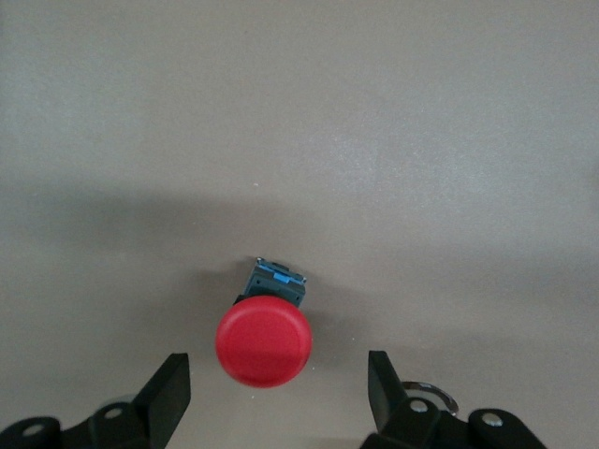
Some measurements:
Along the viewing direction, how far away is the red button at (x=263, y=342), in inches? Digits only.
6.3
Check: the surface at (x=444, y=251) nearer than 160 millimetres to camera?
nope
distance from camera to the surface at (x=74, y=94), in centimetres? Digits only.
19.5
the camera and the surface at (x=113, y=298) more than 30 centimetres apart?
nope
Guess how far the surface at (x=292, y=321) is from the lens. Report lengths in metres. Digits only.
0.159
